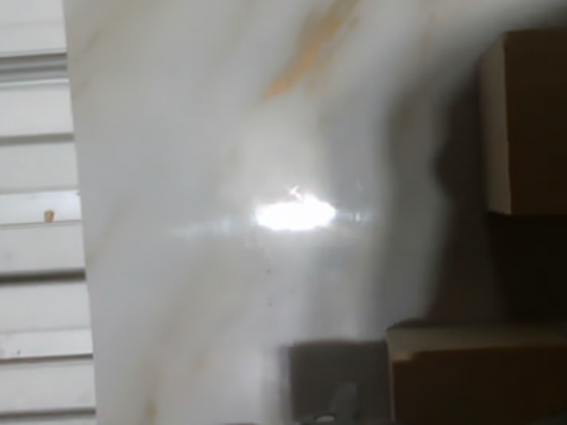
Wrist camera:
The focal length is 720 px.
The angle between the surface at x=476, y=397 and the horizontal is 7°.
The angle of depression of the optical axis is 84°.
